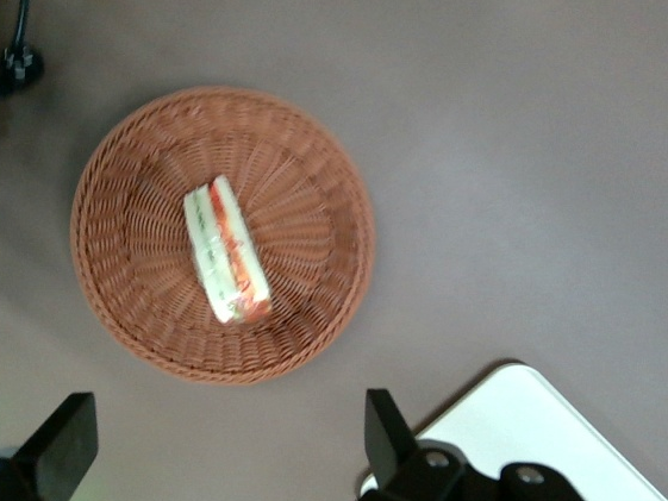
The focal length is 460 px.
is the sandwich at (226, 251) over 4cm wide yes
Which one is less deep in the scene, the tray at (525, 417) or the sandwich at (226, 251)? sandwich
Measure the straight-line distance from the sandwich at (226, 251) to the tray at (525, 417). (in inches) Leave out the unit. 15.9
